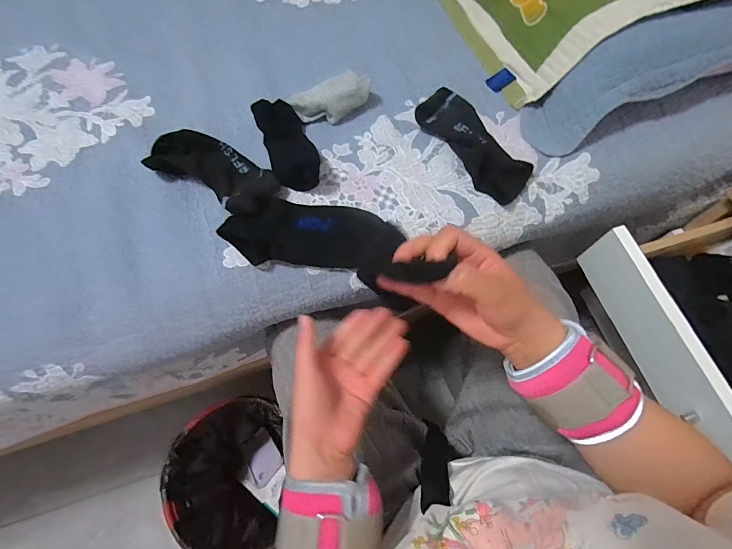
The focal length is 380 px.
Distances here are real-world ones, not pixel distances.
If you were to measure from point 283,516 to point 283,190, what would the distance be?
35.3 cm

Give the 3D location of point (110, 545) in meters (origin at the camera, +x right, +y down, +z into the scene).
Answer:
(-0.565, 0.598, 0.834)

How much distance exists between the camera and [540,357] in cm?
32.2

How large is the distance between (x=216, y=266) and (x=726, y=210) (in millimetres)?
723

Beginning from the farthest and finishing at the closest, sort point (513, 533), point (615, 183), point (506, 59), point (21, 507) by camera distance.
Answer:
1. point (21, 507)
2. point (506, 59)
3. point (615, 183)
4. point (513, 533)

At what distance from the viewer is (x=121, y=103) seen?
561 millimetres

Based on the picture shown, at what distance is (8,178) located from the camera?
518 millimetres

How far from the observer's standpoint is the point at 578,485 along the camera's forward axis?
0.389 m

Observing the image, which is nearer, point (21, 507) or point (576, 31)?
point (576, 31)

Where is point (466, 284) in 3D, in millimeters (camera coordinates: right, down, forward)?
(74, 8, 279)

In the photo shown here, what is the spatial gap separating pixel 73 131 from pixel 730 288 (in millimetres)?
976

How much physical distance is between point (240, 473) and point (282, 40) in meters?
0.824

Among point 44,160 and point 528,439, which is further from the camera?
point 44,160

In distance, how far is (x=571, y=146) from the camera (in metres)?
0.490

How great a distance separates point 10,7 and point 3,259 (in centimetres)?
50.6

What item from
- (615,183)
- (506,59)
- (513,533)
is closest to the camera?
(513,533)

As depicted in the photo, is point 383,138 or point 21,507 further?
point 21,507

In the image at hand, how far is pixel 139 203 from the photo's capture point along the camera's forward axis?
0.494m

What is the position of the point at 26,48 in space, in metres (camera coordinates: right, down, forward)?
(-0.552, -0.367, 0.613)

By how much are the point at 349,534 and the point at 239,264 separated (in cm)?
30.6

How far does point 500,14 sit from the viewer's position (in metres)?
0.554

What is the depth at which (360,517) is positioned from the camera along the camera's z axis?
12.14 inches

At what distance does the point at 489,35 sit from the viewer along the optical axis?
57.0cm
